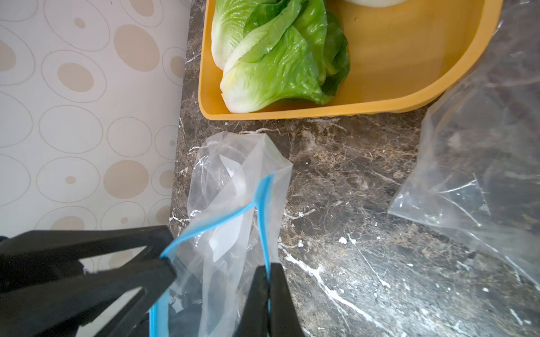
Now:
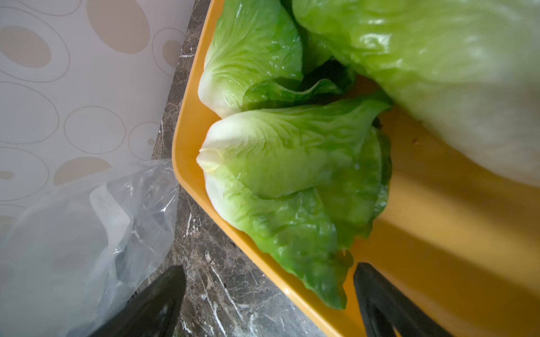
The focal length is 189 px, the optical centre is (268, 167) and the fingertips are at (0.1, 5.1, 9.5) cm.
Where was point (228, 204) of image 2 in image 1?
[247, 92]
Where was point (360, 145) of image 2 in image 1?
out of view
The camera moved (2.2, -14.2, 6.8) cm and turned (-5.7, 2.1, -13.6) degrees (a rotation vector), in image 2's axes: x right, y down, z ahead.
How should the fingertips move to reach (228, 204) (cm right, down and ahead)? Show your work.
Match in image 1: (247, 92)
Lens distortion: small
With the camera's turn undone = (247, 92) rotated by (5.7, -2.1, 13.6) degrees = (260, 65)
Parallax in y = 65 − 204 = -139 px
Pixels from centre = 65 − 167 = -102 px
Depth = (focal length × move down − pixels from centre × move ahead) ÷ parallax = (189 × (-14.2) − (-102) × 6.8) ÷ (-139) = (-2683.8 − (-693.6)) ÷ (-139) = -1990.2 ÷ (-139) = 14.3 cm
Right of the camera ≈ -3.1 cm
Down from the camera ≈ 2.6 cm
Offset = (right, down, depth) − fingertips = (-3.1, 2.6, 14.3) − (0.1, 5.1, 9.5) = (-3.2, -2.5, 4.8) cm
If I closed now, would that point be between the fingertips? no
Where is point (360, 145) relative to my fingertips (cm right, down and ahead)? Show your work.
Match in image 1: out of view, so can't triangulate
Depth ≈ 9.0 cm
Right of the camera = (x − centre x) × depth ÷ focal length = (360 − 268) × 9.0 ÷ 189 = 4.4 cm
Down from the camera = (y − centre y) × depth ÷ focal length = (145 − 167) × 9.0 ÷ 189 = -1.0 cm
Offset = (right, down, depth) − fingertips = (4.4, -1.0, 9.0) − (0.1, 5.1, 9.5) = (4.3, -6.1, -0.5) cm
If I closed now, would that point be between the fingertips? no
